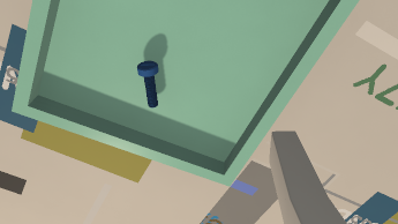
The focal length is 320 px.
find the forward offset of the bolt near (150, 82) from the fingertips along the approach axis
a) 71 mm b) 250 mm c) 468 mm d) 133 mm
a

